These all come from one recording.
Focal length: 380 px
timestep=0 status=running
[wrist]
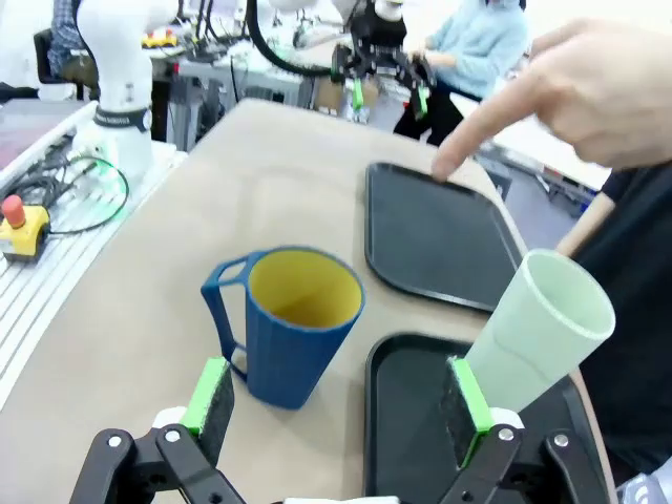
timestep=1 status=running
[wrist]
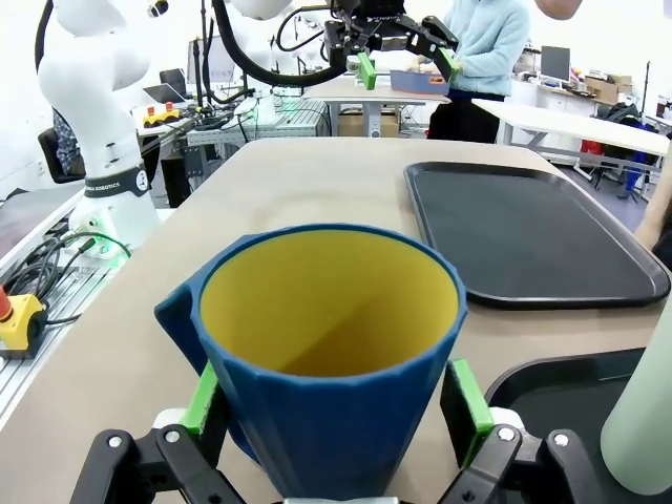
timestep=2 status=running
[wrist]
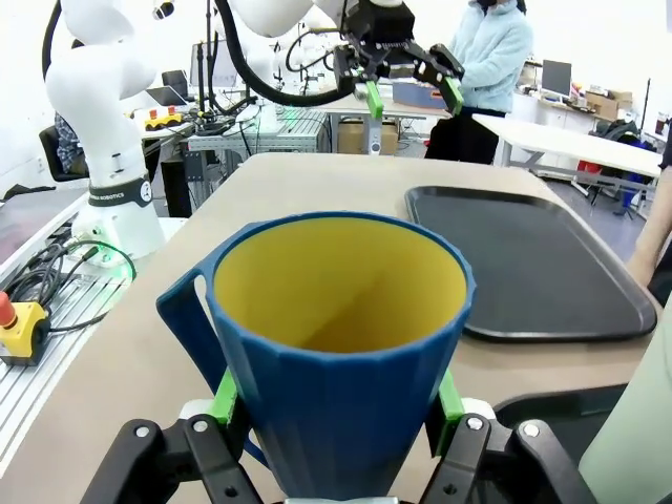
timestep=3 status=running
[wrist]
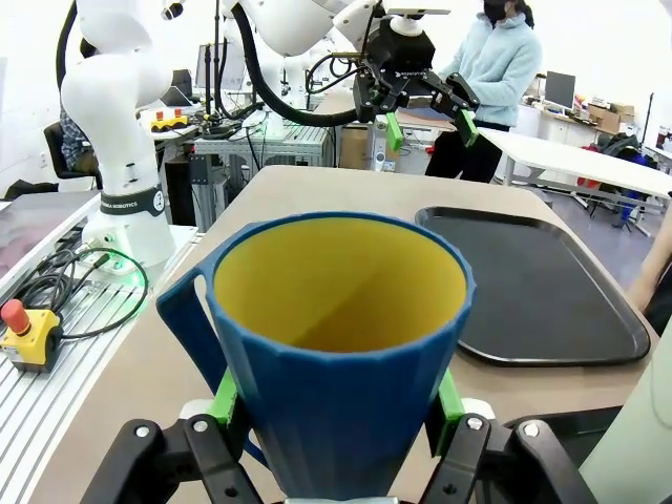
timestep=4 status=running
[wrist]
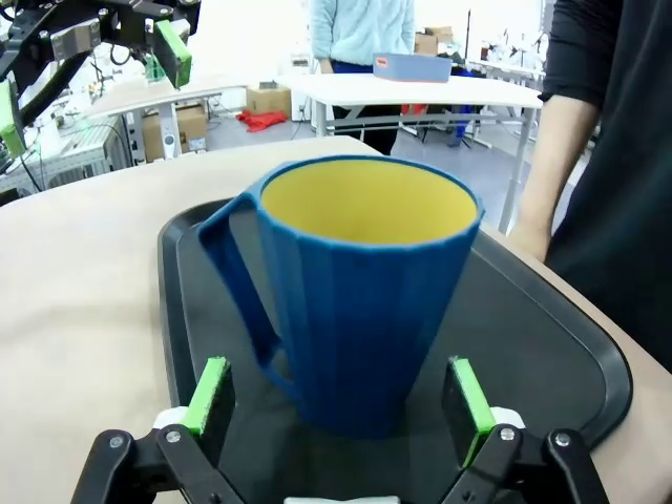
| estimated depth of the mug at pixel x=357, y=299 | 10.9 centimetres. |
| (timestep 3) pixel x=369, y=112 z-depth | 39.7 centimetres. |
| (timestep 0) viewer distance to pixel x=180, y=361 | 30.1 centimetres. |
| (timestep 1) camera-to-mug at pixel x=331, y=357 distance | 14.7 centimetres. |
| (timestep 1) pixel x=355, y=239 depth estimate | 12.7 centimetres. |
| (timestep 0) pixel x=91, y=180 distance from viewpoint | 64.4 centimetres. |
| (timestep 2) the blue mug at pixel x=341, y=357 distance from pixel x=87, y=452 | 22.8 centimetres. |
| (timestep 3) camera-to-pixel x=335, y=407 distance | 8.1 centimetres. |
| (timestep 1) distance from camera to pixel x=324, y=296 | 13.7 centimetres. |
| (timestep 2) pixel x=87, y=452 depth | 18.8 centimetres. |
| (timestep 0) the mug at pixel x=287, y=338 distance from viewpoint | 22.3 centimetres. |
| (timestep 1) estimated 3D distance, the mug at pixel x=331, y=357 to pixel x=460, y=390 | 5.5 centimetres. |
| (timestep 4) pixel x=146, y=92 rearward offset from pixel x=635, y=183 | 101.9 centimetres. |
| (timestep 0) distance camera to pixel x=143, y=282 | 35.4 centimetres. |
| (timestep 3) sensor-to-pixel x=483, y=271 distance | 45.0 centimetres. |
